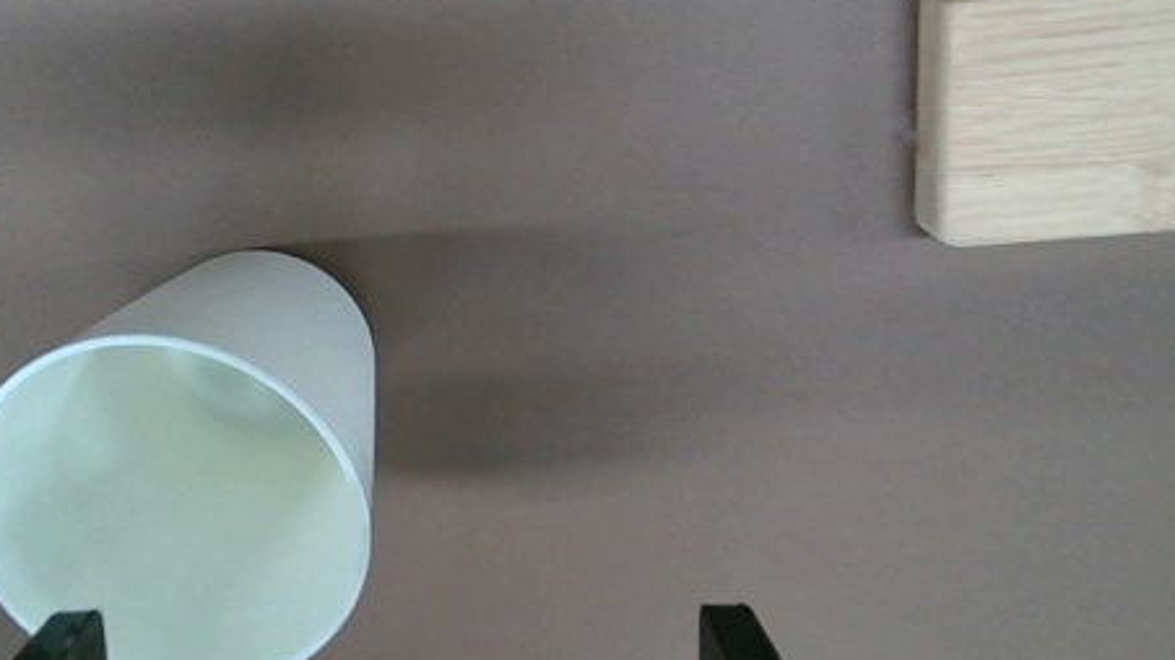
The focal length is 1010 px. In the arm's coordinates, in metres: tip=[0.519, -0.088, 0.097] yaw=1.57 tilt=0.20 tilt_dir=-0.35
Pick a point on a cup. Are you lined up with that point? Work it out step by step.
Cup: at (165, 474)
Spot straight below the gripper: (449, 373)
Error right in the image ≈ -0.065 m
Error up in the image ≈ -0.014 m
Image right, in the arm's axes = (cos(yaw), sin(yaw)) = (cos(1.57), sin(1.57)) = (0.001, 1.000)
Image up, in the arm's axes = (-sin(yaw), cos(yaw)) = (-1.000, 0.001)
Move = error right * image right + error up * image up = -0.065 * (0.001, 1.000) + (-0.014) * (-1.000, 0.001) = (0.014, -0.065) m
Goal = tip + move = (0.519, -0.088) + (0.014, -0.065) = (0.533, -0.153) m
Distance to move = sqrt(0.014^2 + (-0.065)^2) = 0.066 m
Lined up (within 0.02 m)? 0.066 >= 0.02, so no
